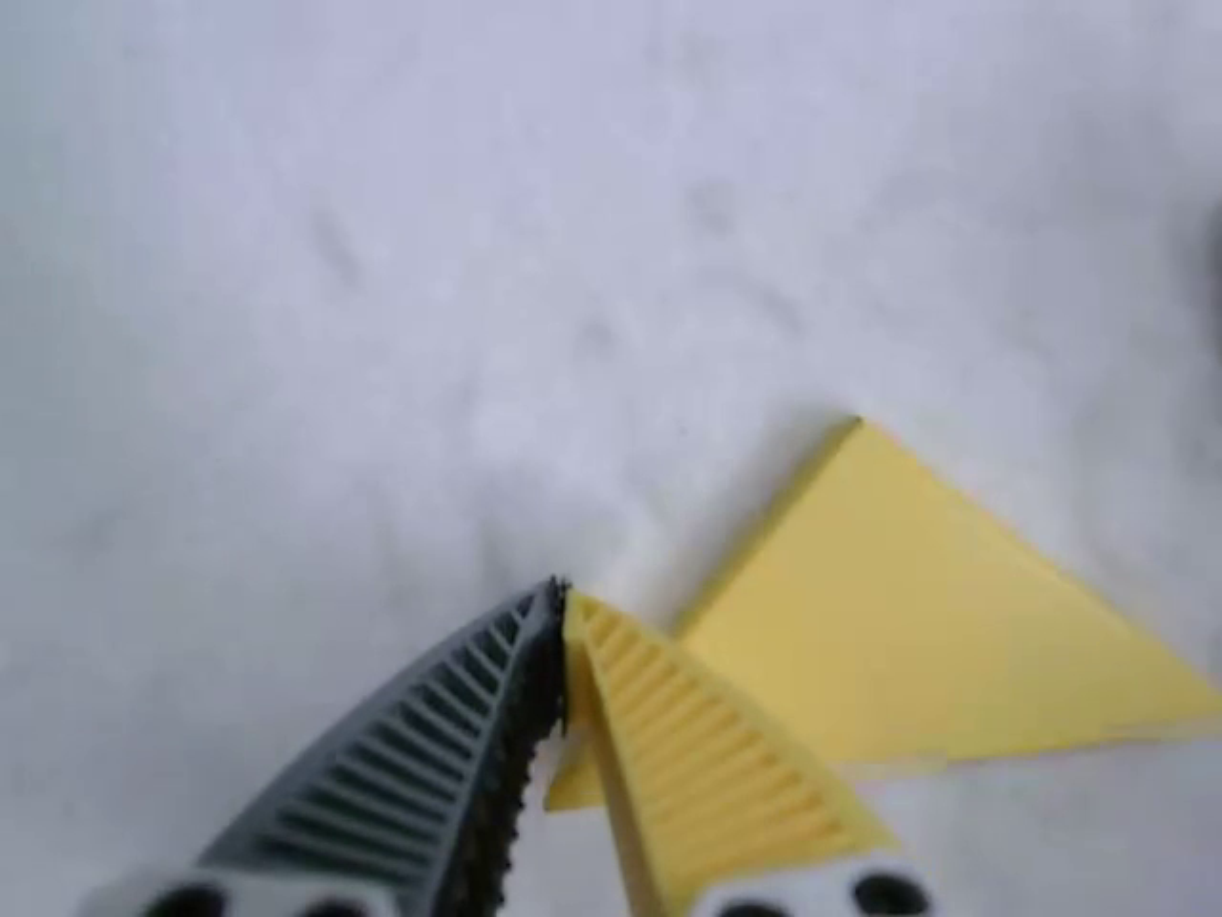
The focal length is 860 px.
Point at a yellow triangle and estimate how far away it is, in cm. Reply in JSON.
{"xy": [884, 616], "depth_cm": 11.8}
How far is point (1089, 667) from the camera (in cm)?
11.7
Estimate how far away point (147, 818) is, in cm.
13.1
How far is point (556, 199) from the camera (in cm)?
11.7
